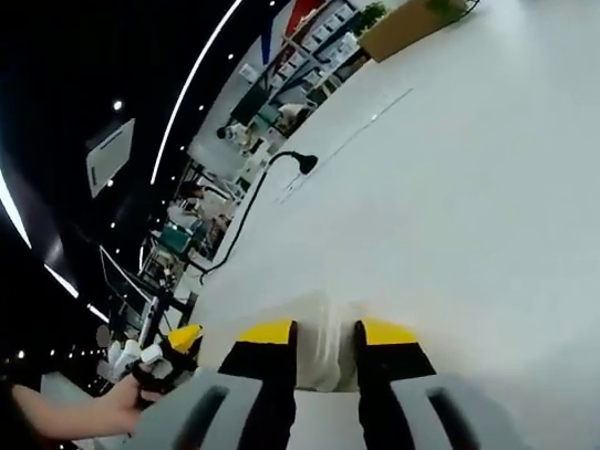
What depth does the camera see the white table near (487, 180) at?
Roughly 10.0 centimetres from the viewpoint.
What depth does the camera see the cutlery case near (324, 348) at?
Roughly 9.8 centimetres from the viewpoint.
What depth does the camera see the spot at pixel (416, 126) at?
Roughly 19.4 centimetres from the viewpoint.
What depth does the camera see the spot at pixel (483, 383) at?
Roughly 5.3 centimetres from the viewpoint.
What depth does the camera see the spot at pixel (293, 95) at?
Roughly 513.8 centimetres from the viewpoint.
